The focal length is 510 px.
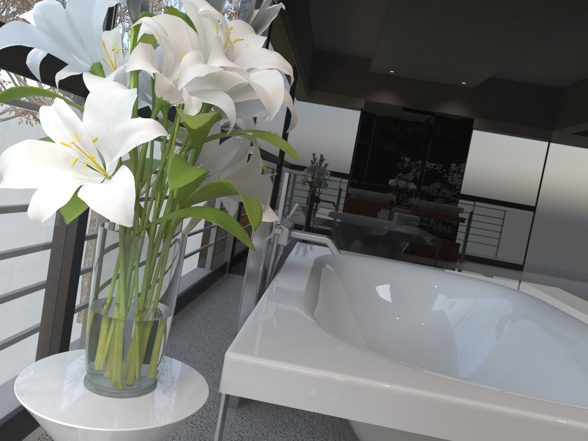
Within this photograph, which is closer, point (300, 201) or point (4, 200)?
point (4, 200)

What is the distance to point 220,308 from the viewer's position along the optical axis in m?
3.13

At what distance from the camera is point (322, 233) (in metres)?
4.11

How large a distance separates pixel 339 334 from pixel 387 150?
2071 millimetres

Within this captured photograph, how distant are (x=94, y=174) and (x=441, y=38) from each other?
3772 millimetres

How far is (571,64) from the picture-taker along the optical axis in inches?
153

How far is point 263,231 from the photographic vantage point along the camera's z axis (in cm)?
182

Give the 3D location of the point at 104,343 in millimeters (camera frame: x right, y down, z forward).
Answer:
(-293, 198, 787)

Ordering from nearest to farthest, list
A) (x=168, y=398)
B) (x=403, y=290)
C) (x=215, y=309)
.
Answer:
(x=168, y=398)
(x=403, y=290)
(x=215, y=309)

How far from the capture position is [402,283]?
8.92 ft

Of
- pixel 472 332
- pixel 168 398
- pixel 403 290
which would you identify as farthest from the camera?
pixel 403 290

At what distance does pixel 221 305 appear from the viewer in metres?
3.19

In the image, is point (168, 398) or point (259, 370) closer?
point (168, 398)

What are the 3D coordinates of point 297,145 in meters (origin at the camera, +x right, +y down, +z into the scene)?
(0.03, -0.56, 4.08)

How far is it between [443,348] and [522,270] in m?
1.78

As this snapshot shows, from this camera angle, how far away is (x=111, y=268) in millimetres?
776

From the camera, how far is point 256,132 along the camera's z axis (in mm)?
791

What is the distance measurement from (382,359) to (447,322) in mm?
1641

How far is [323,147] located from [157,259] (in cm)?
337

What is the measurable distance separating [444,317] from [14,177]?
2387 millimetres

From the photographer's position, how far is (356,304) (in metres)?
2.62

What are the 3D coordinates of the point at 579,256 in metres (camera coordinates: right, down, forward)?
(2.22, 0.32, 3.96)

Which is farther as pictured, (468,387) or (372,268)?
(372,268)
